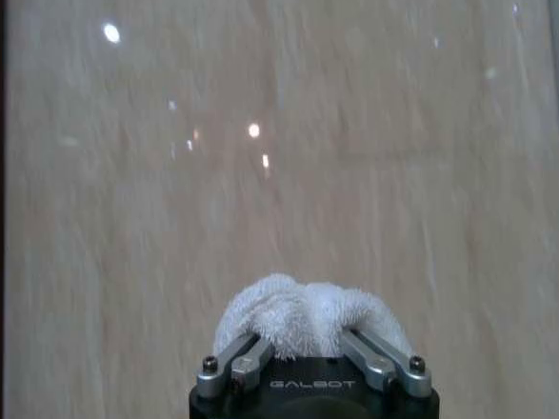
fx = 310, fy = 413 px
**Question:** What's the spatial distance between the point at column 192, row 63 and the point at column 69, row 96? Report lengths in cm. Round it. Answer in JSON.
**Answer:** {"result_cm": 11}

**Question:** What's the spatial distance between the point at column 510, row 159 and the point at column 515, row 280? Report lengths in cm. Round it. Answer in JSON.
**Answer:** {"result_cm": 8}

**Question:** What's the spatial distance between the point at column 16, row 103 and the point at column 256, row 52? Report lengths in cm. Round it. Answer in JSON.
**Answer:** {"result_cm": 21}

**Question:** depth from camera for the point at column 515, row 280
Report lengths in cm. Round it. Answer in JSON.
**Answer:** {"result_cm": 24}

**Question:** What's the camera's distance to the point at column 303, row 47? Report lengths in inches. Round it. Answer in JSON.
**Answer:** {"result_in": 11}

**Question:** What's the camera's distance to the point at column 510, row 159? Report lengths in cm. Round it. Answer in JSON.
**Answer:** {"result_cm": 25}

